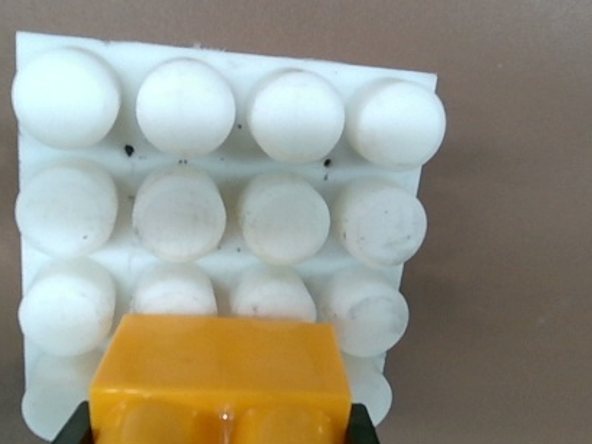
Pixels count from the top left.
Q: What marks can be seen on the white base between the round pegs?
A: There are a few small dark specks on the white base.
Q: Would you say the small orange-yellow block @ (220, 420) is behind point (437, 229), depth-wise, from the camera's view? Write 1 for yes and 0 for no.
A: 0
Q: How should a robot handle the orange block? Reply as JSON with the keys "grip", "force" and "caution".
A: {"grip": "hold it by two opposite sides", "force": "firm but moderate", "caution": "avoid knocking it against the white pegs"}
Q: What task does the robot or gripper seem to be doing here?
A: It seems to be holding an orange block over a white pegged board, perhaps to place it there or pick it up.
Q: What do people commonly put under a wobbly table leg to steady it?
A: A folded piece of paper or card
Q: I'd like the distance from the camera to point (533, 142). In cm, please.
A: 20.4
